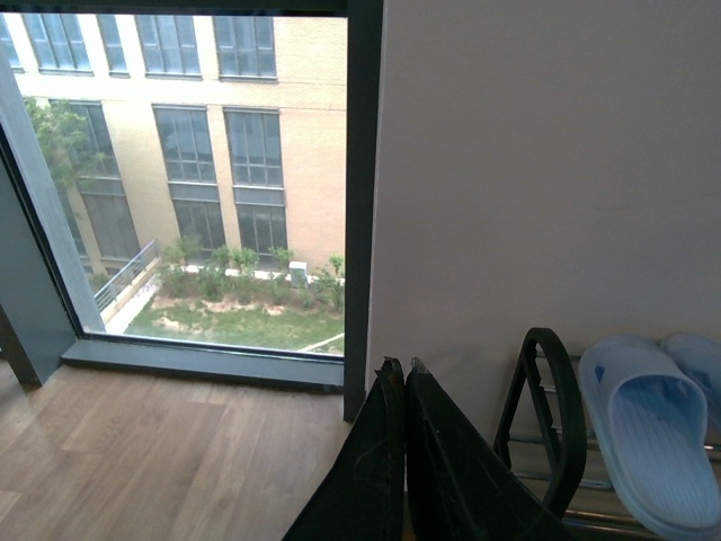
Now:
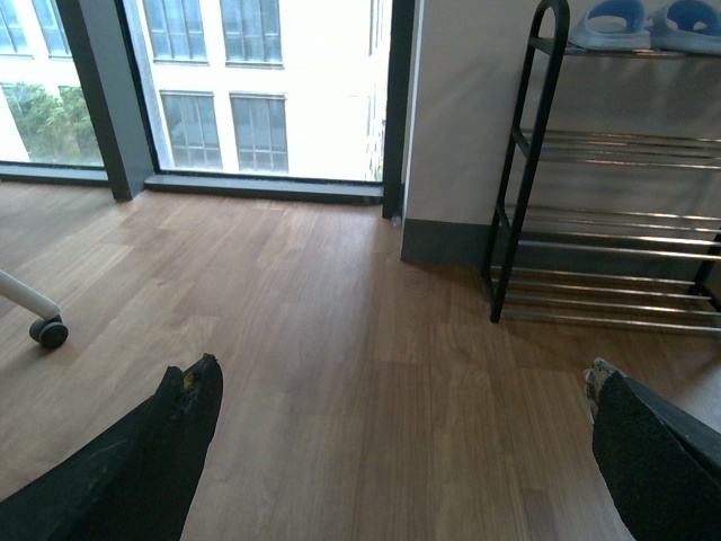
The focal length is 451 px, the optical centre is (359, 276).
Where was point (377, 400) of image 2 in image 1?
hidden
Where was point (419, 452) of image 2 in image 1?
hidden
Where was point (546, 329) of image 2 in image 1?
hidden
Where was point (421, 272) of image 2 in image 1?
hidden
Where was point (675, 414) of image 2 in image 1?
on the gripper
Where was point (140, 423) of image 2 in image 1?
on the gripper
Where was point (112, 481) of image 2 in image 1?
on the gripper
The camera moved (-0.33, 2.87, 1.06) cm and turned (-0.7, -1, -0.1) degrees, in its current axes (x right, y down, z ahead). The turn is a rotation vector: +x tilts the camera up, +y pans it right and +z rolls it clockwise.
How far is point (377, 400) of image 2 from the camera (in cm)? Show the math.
Match in image 1: hidden, so can't triangulate
Depth ≈ 75.5 cm
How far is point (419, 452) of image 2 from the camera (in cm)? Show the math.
Match in image 1: hidden, so can't triangulate
Depth ≈ 67.5 cm
